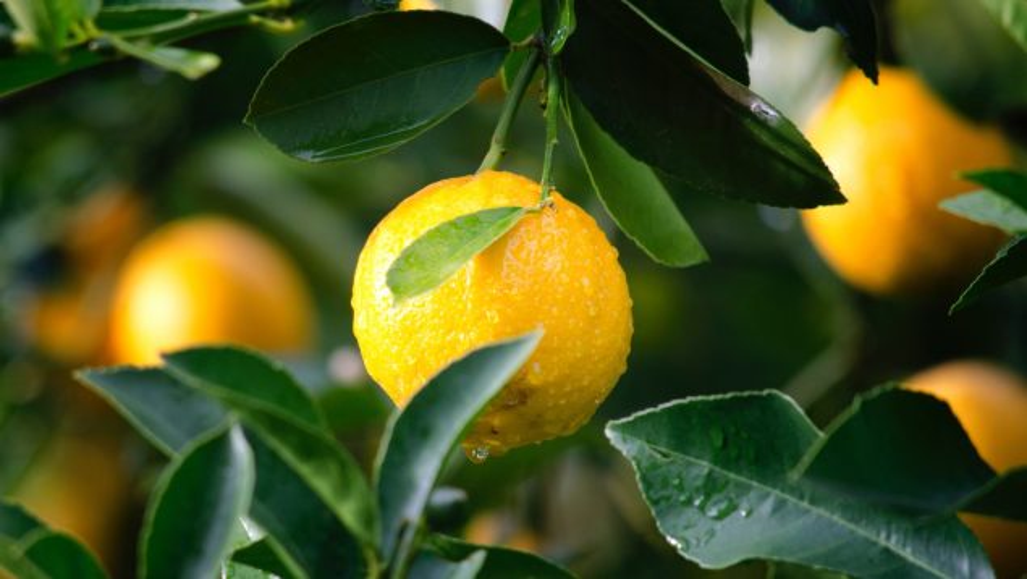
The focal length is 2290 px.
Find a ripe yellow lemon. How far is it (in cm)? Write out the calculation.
Position in the image: (502, 308)
Edge pixels: (363, 253), (625, 359)
Span in the image = √((625 - 363)² + (359 - 253)²) = 283 px
Real span ≈ 6.8 cm
Depth = focal length × real span / span in the image = 2290 × 6.8 / 283 = 55.0 cm
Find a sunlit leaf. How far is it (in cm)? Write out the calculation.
Position in the image: (447, 249)
Edge pixels: (388, 287), (523, 207)
Span in the image = √((523 - 388)² + (287 - 207)²) = 157 px
Real span ≈ 3.6 cm
Depth = focal length × real span / span in the image = 2290 × 3.6 / 157 = 52.5 cm
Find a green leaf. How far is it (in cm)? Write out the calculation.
Position in the image: (372, 83)
Edge pixels: (253, 125), (505, 38)
Span in the image = √((505 - 253)² + (125 - 38)²) = 267 px
Real span ≈ 6.5 cm
Depth = focal length × real span / span in the image = 2290 × 6.5 / 267 = 55.7 cm
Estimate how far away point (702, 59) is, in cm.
54.3
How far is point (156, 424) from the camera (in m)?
0.554
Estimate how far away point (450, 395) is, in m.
0.508
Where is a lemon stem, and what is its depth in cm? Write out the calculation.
Position in the image: (550, 125)
Edge pixels: (544, 202), (553, 57)
Span in the image = √((553 - 544)² + (202 - 57)²) = 145 px
Real span ≈ 3.6 cm
Depth = focal length × real span / span in the image = 2290 × 3.6 / 145 = 56.9 cm
